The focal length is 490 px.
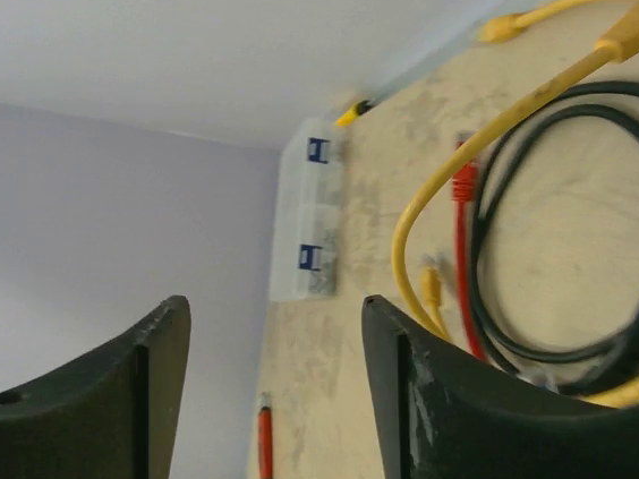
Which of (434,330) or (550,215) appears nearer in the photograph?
(550,215)

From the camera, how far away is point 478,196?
0.958 feet

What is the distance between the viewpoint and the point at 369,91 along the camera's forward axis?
20.85 inches

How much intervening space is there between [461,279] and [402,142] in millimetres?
158

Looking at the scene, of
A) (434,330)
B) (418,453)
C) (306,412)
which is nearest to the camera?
(418,453)

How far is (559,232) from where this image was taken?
0.238 m

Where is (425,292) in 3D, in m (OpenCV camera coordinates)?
(0.068, 0.035, 0.324)

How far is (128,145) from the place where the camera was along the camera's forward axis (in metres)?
0.841

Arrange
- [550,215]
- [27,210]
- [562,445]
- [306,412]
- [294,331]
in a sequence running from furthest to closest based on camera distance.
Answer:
[27,210] > [294,331] > [306,412] > [550,215] > [562,445]

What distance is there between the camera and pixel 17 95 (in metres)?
0.736

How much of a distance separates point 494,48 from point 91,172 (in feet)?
2.354

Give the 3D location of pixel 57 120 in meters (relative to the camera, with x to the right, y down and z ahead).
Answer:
(-0.447, -0.203, 0.806)

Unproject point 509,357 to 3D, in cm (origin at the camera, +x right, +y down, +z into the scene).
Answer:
(9.5, 6.0, 25.5)

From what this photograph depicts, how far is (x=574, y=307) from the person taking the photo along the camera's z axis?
22.3cm

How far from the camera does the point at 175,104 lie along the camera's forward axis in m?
0.706

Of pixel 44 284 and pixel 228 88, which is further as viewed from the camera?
pixel 44 284

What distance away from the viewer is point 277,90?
23.20 inches

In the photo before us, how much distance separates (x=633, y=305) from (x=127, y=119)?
793 millimetres

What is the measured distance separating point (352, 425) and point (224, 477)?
558 millimetres

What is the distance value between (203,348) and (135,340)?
0.811m

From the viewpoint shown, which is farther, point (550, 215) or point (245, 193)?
point (245, 193)

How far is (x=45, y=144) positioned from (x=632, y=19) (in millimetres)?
847

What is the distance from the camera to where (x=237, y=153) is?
897 mm
